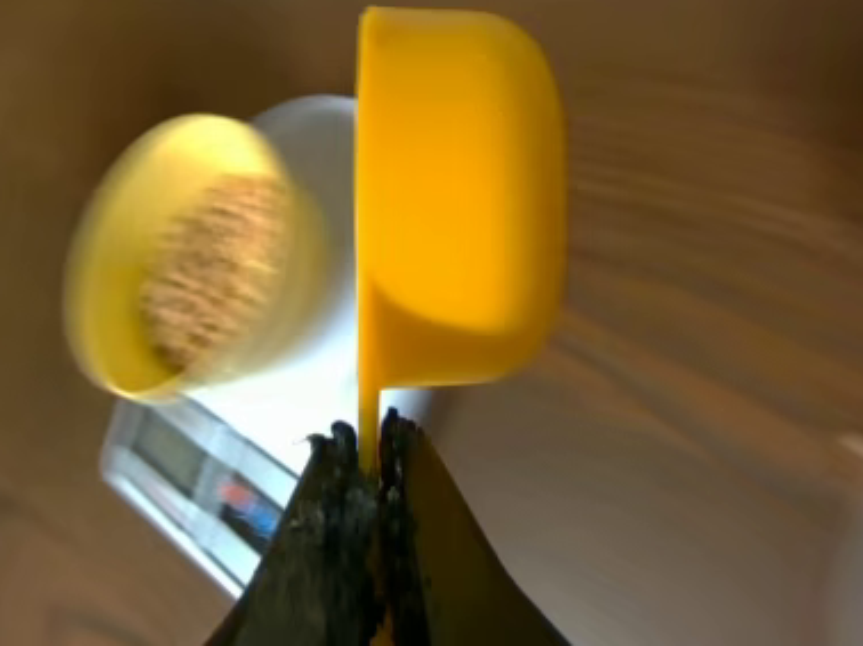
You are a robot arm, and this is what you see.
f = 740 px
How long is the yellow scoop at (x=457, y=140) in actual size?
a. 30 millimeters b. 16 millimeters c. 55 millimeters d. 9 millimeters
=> c
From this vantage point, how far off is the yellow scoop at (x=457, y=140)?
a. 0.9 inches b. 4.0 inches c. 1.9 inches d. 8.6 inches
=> b
